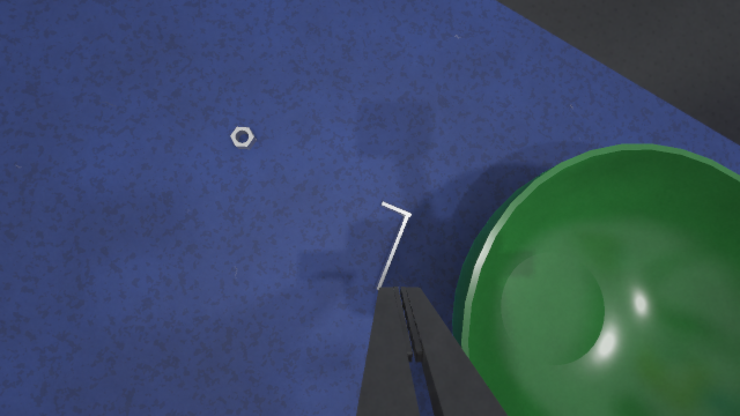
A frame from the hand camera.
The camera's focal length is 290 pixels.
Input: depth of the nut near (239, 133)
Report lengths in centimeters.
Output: 19.4 cm
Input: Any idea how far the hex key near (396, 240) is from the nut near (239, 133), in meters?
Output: 0.126 m
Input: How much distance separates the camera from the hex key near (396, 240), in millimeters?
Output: 196 mm
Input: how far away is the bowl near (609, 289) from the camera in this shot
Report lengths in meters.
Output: 0.204 m
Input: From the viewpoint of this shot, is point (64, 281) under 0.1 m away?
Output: no
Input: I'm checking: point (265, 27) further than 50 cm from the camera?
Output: no
